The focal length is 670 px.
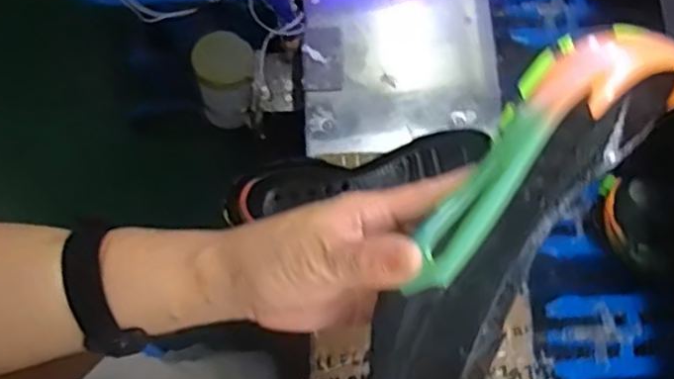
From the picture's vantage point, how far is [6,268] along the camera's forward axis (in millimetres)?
392

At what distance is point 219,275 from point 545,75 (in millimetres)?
205

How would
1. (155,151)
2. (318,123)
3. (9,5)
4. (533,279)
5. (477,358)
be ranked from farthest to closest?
1. (155,151)
2. (9,5)
3. (533,279)
4. (318,123)
5. (477,358)

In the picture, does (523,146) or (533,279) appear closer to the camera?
(523,146)

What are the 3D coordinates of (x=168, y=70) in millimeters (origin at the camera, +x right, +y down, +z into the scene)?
(-380, -271, 1567)

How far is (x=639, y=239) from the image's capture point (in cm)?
74.1

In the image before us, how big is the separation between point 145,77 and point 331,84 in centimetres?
86.3

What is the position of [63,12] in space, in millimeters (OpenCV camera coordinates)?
(-590, -386, 1515)

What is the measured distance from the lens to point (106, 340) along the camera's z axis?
1.336ft

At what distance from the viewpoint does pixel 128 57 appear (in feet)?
5.078

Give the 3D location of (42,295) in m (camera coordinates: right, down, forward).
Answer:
(-0.165, 0.060, 0.394)

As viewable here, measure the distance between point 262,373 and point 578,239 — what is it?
471 mm

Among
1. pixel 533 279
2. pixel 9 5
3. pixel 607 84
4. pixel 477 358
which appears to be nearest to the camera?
pixel 607 84

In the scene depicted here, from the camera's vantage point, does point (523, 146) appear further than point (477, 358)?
No

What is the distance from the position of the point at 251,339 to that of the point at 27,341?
64.0cm

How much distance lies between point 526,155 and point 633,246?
500 mm

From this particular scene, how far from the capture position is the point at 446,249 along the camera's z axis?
1.075 feet

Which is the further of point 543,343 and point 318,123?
point 318,123

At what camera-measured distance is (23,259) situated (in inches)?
15.49

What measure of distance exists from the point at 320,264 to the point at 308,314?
0.053 meters

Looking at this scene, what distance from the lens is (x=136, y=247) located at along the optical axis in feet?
1.294

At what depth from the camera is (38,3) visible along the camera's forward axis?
1508 millimetres

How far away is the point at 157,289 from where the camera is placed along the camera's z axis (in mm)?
397
